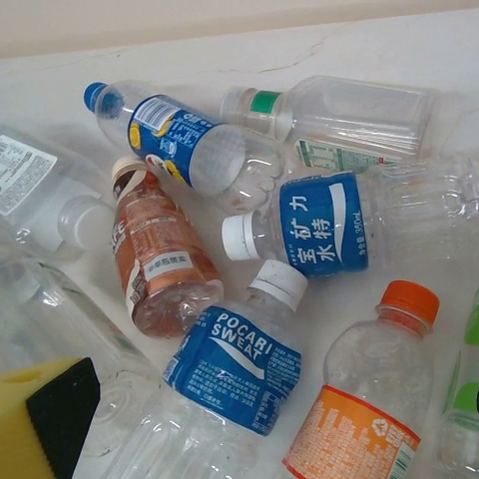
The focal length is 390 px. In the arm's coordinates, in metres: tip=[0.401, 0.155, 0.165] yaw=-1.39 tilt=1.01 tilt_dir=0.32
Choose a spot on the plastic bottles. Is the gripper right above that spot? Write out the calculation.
Plastic bottles: at (233, 367)
Spot straight below the gripper: (331, 421)
Gap right in the picture ≈ -0.047 m
Gap up in the picture ≈ 0.025 m
Picture right, in the arm's axes = (cos(yaw), sin(yaw)) = (cos(-1.39), sin(-1.39)) = (0.180, -0.984)
Picture up, in the arm's axes = (-sin(yaw), cos(yaw)) = (0.984, 0.180)
Move = gap right · picture right + gap up · picture up = -0.047 · (0.180, -0.984) + 0.025 · (0.984, 0.180) = (0.016, 0.051) m
Target = tip + move = (0.401, 0.155) + (0.016, 0.051) = (0.417, 0.206) m
Distance to move = √(0.016² + 0.051²) = 0.053 m
Lined up (within 0.02 m)? 0.053 ≥ 0.02, so no
